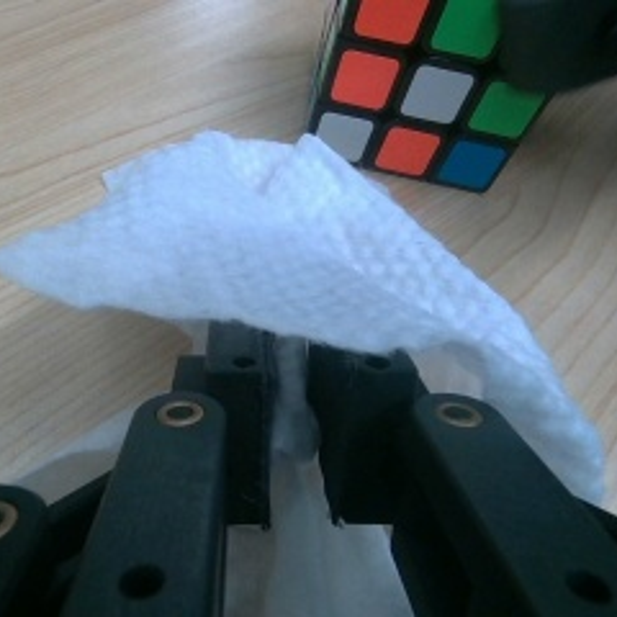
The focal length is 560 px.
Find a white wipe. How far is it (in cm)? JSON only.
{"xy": [240, 230], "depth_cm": 9.0}
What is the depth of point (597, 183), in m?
0.174
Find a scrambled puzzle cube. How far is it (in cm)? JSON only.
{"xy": [417, 111], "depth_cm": 14.5}
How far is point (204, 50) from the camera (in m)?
0.188
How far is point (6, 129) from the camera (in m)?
0.155
